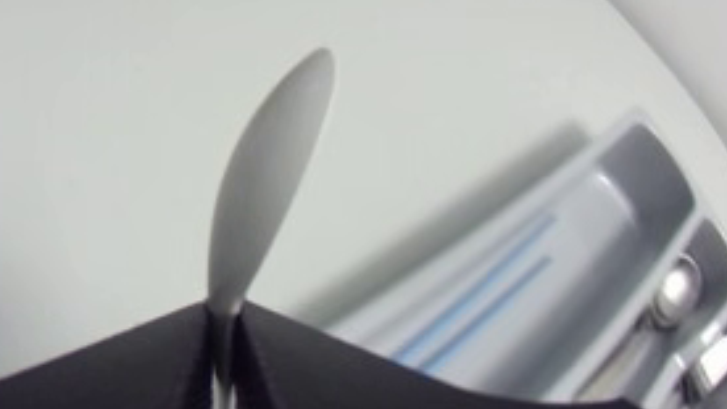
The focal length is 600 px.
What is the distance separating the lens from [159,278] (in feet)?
0.838

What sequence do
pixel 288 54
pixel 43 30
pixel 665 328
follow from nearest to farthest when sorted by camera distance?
pixel 43 30
pixel 288 54
pixel 665 328

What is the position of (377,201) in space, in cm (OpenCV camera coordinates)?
(0.8, -0.1, 33.3)

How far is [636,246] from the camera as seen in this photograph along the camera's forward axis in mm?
410

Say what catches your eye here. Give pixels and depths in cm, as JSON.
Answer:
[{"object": "silver utensil", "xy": [269, 188], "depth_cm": 9.5}]

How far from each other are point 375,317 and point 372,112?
155 mm

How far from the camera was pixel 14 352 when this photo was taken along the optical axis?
0.689 ft

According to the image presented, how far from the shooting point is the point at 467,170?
37.7 centimetres

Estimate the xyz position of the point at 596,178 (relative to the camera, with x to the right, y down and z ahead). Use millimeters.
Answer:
(179, -17, 432)

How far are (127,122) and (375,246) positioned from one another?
0.472ft

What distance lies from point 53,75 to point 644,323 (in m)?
0.398

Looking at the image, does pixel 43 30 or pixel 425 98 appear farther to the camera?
pixel 425 98

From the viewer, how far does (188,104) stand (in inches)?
12.08

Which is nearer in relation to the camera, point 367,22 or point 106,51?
point 106,51

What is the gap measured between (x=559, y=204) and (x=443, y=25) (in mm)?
161

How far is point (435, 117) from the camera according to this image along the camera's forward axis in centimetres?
38.8

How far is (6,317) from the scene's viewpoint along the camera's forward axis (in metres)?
0.215

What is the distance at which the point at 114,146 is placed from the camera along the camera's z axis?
0.275 metres
